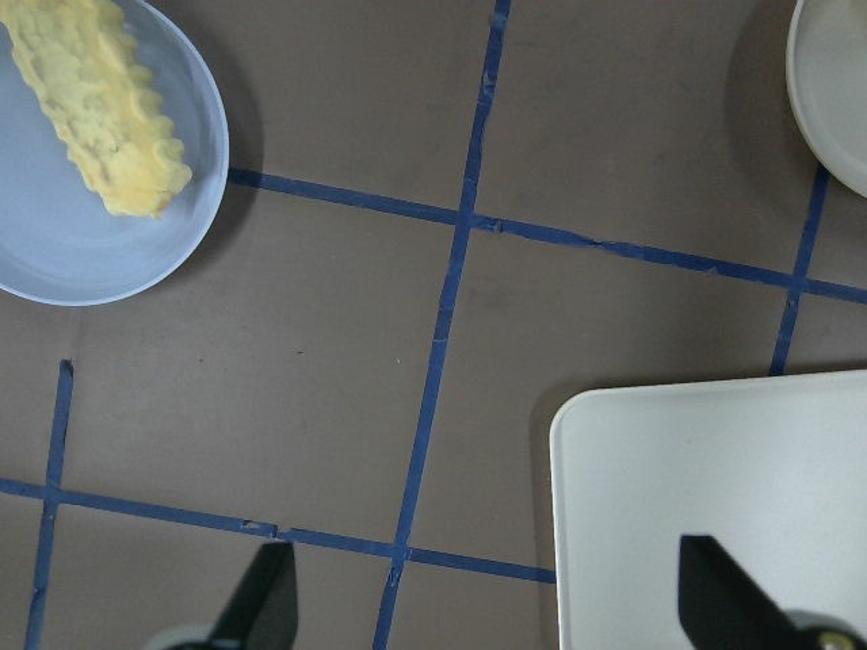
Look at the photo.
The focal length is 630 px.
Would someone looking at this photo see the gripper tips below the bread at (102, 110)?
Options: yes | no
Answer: yes
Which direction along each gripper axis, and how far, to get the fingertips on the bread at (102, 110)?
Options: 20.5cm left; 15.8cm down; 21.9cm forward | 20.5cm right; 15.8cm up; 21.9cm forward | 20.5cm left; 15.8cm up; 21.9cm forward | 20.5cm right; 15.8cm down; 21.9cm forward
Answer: 20.5cm left; 15.8cm up; 21.9cm forward
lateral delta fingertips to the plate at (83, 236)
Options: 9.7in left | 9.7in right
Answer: 9.7in left
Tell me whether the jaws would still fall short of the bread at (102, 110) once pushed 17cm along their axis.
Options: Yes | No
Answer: Yes
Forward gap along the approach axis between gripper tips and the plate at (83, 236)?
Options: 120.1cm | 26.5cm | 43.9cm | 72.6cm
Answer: 26.5cm
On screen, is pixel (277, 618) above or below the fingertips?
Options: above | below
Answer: below
